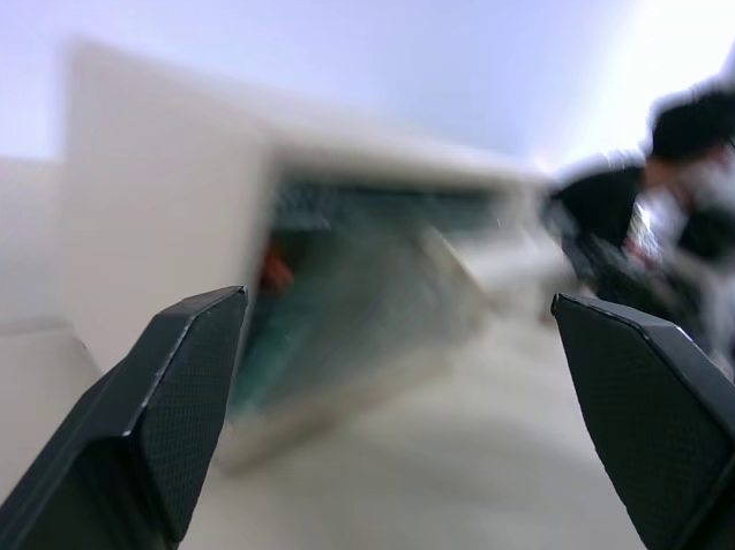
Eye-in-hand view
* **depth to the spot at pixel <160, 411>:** 2.4 inches
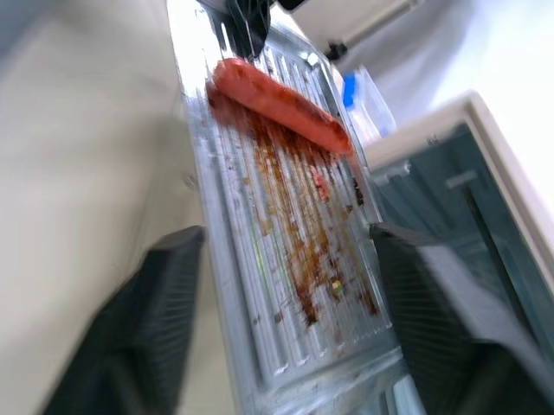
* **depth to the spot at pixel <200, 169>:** 5.1 inches
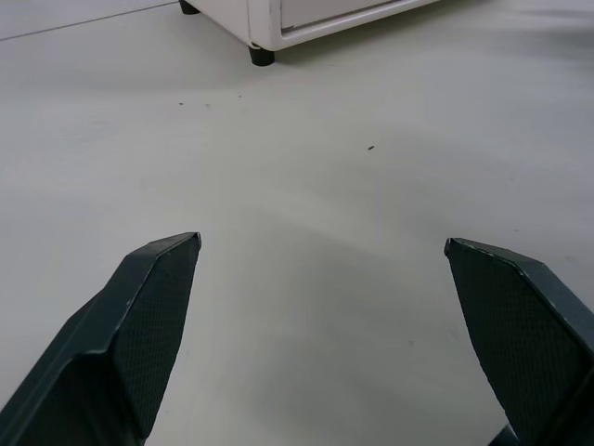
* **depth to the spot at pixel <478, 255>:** 3.4 inches
